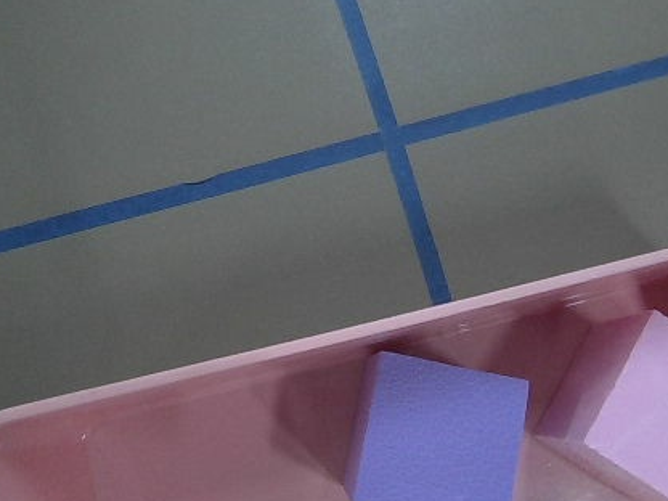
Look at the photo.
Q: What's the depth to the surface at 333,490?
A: 34.2 cm
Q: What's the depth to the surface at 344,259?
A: 36.2 cm
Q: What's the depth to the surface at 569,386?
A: 34.4 cm
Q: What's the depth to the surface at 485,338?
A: 35.8 cm
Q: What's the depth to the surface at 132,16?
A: 37.3 cm
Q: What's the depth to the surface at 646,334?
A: 30.1 cm
